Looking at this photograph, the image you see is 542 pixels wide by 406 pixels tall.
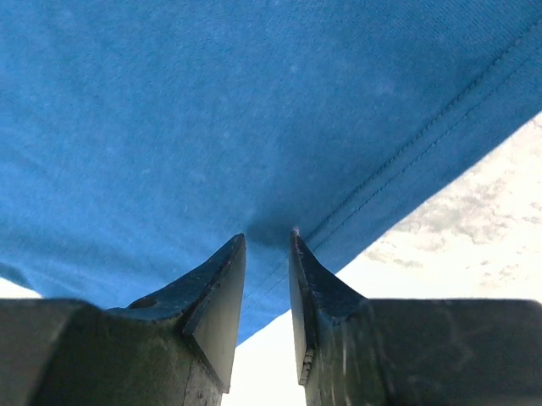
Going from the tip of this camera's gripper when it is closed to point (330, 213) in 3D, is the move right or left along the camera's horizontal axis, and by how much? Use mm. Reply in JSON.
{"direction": "right", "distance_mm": 28}

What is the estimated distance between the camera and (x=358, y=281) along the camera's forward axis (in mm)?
172

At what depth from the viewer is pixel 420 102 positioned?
107 mm

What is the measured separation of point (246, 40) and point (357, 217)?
3.25 inches

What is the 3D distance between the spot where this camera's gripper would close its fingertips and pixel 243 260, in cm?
1.3

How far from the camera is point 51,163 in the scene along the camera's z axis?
141mm

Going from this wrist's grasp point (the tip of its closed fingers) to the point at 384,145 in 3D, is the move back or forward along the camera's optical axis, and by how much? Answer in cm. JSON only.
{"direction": "back", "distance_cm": 3.1}

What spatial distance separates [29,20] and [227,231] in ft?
0.34

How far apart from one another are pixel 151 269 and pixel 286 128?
4.61 inches

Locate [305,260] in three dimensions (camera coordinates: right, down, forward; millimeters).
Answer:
(9, 20, 109)

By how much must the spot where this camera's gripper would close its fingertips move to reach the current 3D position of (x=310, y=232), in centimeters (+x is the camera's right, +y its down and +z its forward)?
(2.0, -0.4, 0.2)

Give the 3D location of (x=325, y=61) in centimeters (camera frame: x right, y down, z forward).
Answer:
(1.5, -4.3, 10.2)

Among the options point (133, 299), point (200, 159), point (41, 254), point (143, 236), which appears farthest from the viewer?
point (133, 299)

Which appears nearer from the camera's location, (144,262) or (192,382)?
(192,382)

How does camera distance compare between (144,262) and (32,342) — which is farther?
(144,262)

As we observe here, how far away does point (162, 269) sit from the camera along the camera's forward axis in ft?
0.60

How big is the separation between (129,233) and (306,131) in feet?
0.34

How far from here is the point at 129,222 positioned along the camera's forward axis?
16.0 cm

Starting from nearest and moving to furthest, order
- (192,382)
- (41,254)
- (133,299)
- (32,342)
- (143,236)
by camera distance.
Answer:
(32,342), (192,382), (143,236), (41,254), (133,299)

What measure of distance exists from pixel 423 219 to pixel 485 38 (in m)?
0.07

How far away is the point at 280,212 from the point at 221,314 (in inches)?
2.43

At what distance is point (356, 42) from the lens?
0.319ft

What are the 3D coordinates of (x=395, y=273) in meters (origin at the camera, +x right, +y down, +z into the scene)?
(0.058, 0.036, 0.165)

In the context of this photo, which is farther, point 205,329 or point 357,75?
point 357,75

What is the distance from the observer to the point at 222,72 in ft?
0.35

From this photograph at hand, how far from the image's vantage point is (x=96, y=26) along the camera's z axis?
4.01 inches

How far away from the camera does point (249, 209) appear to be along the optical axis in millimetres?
146
